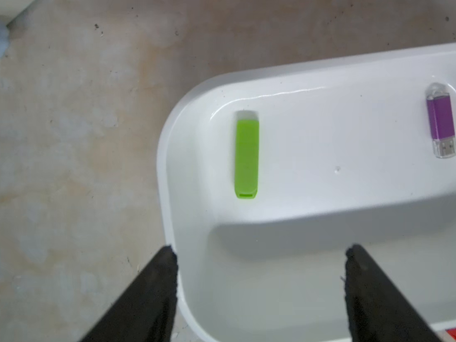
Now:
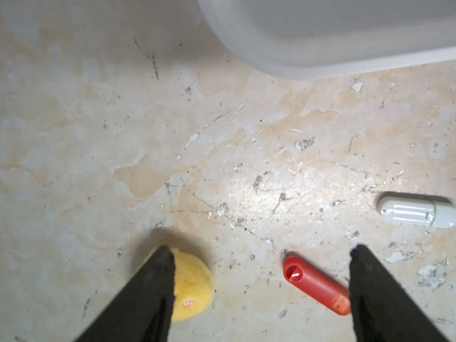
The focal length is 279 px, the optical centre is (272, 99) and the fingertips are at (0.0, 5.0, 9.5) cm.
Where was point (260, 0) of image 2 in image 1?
[228, 235]
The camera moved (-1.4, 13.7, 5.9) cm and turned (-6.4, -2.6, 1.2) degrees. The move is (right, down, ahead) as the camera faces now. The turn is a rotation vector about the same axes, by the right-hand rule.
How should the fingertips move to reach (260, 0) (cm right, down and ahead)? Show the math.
Same point in image 1: (228, 235)
Lens distortion: small, but non-square pixels can throw off triangulation
Estimated depth ≈ 18.1 cm
Right of the camera ≈ -0.7 cm
Down from the camera ≈ -6.0 cm
Offset = (right, down, depth) − fingertips = (-0.7, -6.0, 18.1) − (0.0, 5.0, 9.5) = (-0.7, -11.0, 8.6) cm
Would closing now pinch that exact spot? no
